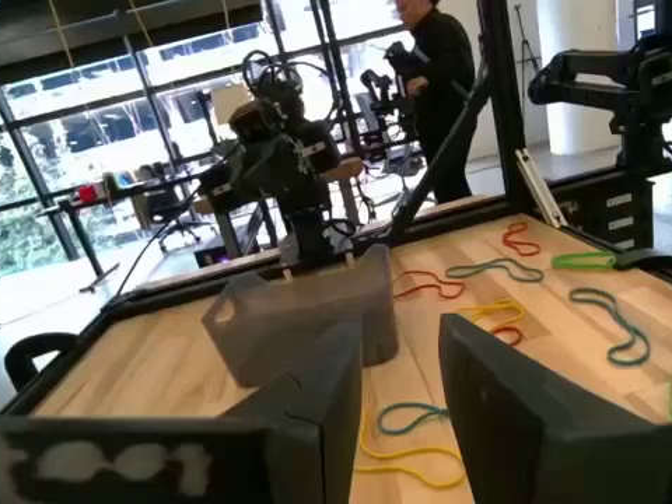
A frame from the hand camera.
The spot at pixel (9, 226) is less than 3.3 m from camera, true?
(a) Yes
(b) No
b
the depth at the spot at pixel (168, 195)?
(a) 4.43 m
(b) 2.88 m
a
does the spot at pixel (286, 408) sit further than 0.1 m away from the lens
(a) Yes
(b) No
b
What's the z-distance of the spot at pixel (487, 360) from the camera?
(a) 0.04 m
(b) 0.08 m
b
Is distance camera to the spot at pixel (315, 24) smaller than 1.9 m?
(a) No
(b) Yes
a
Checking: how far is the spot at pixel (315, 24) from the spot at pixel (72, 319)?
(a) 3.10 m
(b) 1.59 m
a
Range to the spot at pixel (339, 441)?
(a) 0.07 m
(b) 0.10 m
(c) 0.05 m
a
